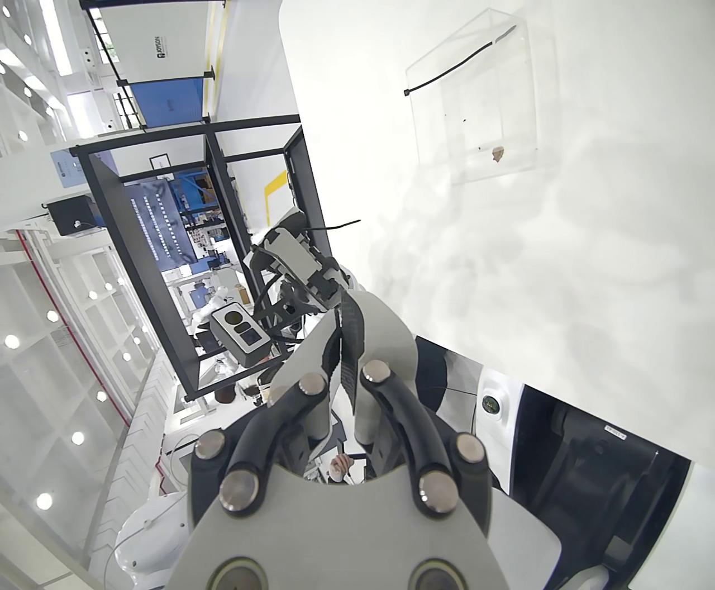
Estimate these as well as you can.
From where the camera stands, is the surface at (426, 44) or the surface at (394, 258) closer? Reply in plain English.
In the comparison between the surface at (426, 44) and the surface at (394, 258), the closer to the camera is the surface at (426, 44).
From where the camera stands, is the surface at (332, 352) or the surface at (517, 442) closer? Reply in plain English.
In the comparison between the surface at (332, 352) and the surface at (517, 442), the closer to the camera is the surface at (332, 352).
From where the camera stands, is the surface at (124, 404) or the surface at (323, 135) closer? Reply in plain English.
In the comparison between the surface at (124, 404) and the surface at (323, 135), the closer to the camera is the surface at (323, 135).
